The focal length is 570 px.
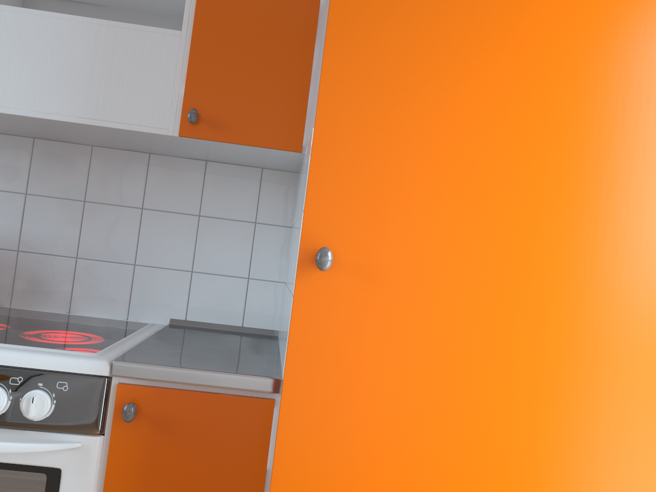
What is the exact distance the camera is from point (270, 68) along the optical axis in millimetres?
1551

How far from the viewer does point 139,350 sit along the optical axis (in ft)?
4.37

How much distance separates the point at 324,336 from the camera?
0.97m

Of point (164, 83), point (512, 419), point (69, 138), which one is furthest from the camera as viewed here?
point (69, 138)

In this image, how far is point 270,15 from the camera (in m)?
1.56

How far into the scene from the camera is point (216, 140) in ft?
5.03

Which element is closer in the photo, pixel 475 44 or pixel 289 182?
pixel 475 44

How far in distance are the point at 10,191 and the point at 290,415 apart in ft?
4.48

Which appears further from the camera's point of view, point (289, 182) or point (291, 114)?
point (289, 182)

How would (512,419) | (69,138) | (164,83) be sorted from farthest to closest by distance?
1. (69,138)
2. (164,83)
3. (512,419)

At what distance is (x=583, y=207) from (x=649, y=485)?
0.48 metres

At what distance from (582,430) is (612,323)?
7.3 inches

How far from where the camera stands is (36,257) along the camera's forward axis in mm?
1839

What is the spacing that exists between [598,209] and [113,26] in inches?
50.6

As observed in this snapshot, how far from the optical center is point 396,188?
977mm

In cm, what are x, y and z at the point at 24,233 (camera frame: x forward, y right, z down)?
(184, -93, -2)

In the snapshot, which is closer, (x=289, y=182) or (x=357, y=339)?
(x=357, y=339)

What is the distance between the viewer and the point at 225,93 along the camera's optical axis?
1.54 meters

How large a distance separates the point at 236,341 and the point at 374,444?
76 centimetres

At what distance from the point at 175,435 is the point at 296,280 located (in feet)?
1.60

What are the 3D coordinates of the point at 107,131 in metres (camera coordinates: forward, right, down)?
(1.59, -0.57, -0.30)

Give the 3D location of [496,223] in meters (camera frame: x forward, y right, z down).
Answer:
(0.97, 0.32, -0.03)

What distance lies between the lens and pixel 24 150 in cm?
185
